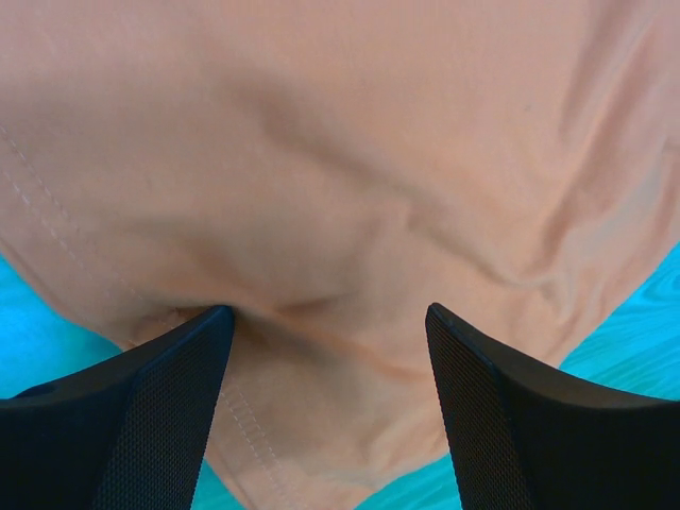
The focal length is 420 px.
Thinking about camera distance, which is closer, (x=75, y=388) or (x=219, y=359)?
(x=75, y=388)

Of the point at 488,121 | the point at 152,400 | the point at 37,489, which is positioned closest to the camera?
the point at 37,489

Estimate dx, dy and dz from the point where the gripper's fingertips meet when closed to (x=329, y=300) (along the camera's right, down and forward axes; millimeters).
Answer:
(1, -2, 20)

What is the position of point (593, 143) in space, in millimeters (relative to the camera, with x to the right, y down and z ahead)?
(127, -59, 209)

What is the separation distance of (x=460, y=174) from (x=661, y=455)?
14.9cm

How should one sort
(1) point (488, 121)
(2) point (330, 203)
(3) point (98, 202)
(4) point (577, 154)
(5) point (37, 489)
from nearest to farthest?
(5) point (37, 489) → (3) point (98, 202) → (2) point (330, 203) → (1) point (488, 121) → (4) point (577, 154)

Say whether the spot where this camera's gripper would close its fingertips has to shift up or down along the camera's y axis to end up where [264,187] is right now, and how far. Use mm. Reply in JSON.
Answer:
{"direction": "up", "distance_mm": 44}

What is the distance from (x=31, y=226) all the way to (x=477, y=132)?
0.167m

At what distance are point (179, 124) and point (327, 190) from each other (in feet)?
0.183

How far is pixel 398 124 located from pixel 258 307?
0.089 metres

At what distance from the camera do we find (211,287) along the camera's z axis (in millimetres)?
149

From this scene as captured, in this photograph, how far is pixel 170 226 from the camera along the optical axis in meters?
0.138

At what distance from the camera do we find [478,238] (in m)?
0.193

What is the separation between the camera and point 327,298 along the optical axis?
0.554 feet

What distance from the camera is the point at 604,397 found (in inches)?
2.59

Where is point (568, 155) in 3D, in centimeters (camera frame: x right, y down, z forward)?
(11.2, -5.2, 20.4)

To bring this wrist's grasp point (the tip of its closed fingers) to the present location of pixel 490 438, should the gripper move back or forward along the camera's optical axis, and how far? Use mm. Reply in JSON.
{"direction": "back", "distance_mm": 64}

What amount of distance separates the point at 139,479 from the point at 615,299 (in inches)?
10.41

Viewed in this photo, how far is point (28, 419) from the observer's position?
56 millimetres

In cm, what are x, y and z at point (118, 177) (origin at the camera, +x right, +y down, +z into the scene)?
(-7.0, -2.6, 12.9)

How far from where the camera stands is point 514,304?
0.702ft

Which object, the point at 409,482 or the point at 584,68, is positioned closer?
the point at 584,68

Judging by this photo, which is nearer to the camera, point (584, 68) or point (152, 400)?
point (152, 400)

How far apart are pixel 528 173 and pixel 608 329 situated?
127 mm

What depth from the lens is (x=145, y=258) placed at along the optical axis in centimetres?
13.7

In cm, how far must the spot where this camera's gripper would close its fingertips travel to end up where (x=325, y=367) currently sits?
3.8

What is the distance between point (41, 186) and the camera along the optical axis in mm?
121
